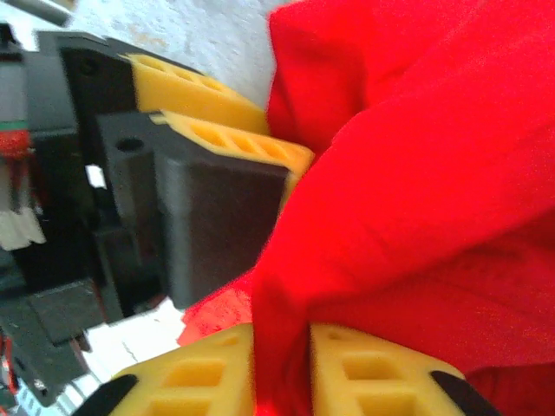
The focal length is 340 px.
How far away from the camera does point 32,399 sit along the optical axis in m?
0.307

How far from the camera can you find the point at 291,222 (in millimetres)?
85

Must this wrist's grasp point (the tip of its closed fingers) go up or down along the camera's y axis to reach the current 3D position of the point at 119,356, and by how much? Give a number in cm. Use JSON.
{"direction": "down", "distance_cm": 6.8}

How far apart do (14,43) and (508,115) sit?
0.499 ft

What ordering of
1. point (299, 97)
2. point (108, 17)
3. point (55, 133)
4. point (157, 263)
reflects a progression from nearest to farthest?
point (55, 133) → point (157, 263) → point (299, 97) → point (108, 17)

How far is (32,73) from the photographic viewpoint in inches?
3.41

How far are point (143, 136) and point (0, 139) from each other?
2.7 cm

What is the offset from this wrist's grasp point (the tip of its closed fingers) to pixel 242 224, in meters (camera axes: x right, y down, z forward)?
(-0.011, -0.031, 0.001)

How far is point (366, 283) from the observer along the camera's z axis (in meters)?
0.088

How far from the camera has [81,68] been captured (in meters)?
0.106

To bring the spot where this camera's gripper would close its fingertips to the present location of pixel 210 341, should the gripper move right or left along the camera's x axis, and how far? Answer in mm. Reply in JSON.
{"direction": "left", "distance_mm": 17}

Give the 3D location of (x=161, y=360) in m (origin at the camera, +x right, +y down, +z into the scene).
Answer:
(-0.024, 0.032, 0.070)

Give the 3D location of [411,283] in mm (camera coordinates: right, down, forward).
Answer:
(37, 21, 95)

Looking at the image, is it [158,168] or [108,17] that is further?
[108,17]

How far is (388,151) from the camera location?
0.087 metres

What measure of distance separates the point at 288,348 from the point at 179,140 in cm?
5.6

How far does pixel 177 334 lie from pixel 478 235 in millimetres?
175

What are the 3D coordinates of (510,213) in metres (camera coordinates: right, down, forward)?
(0.063, 0.001, 0.091)

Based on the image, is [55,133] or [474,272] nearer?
[55,133]

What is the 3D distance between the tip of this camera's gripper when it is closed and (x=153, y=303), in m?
0.043

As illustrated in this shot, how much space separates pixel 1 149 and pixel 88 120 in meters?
0.052

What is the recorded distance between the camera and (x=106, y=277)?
85 millimetres

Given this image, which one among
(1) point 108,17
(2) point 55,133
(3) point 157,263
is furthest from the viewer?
(1) point 108,17

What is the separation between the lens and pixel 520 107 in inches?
3.29

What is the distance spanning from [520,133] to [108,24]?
0.664 ft

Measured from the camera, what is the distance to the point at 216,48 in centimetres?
15.8

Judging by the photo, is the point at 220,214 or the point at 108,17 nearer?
the point at 220,214
